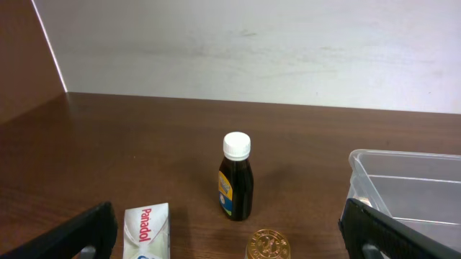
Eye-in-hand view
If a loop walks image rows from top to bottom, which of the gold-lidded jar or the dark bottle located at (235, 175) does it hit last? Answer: the gold-lidded jar
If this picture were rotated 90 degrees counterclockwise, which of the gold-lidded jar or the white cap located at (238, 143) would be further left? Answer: the white cap
